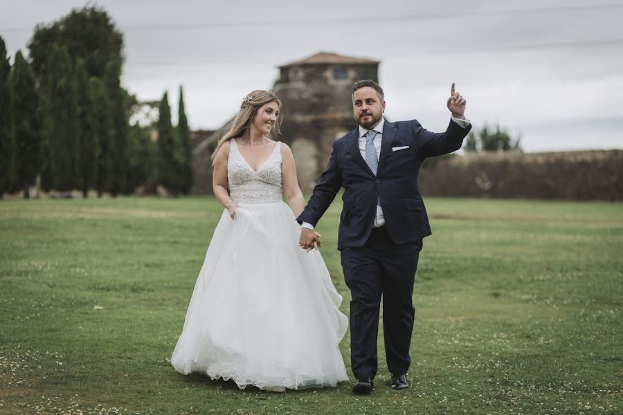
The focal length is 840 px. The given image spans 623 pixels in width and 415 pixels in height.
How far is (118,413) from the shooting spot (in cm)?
544

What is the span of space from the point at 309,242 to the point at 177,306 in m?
4.90

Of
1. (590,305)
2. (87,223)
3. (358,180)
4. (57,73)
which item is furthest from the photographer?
(57,73)

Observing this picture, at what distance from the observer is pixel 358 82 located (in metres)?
6.44

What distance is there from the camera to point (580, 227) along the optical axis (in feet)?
83.1

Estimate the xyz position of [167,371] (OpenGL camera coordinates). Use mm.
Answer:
(-1199, -1367, -6973)

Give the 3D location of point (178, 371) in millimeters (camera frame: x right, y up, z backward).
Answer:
(-1084, -1331, -6793)

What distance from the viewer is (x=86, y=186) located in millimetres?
34250

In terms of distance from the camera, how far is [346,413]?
18.5 feet

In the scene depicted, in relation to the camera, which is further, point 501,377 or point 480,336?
point 480,336

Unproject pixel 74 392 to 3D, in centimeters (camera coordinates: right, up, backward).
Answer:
(-171, -133, -602)

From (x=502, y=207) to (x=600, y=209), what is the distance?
4.53m

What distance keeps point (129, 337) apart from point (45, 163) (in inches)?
949

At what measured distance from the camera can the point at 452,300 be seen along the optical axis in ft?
40.3

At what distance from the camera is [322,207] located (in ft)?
22.0

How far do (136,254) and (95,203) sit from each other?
11500mm

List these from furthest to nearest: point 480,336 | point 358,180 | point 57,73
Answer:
1. point 57,73
2. point 480,336
3. point 358,180

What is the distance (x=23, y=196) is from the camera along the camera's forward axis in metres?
30.1

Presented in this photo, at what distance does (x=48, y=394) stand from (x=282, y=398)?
1667mm

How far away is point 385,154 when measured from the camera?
6398 millimetres

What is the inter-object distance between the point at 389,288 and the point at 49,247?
1048 cm

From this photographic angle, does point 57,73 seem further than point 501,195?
No
